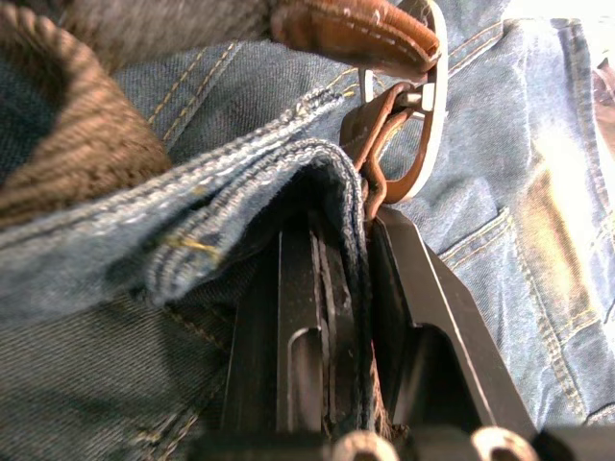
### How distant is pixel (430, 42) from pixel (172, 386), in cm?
9.9

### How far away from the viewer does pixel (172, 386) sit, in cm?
9.4

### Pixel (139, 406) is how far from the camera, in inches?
3.6

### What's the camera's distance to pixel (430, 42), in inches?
2.9

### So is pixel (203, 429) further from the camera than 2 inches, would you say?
Yep.

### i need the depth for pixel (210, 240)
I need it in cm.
6.1

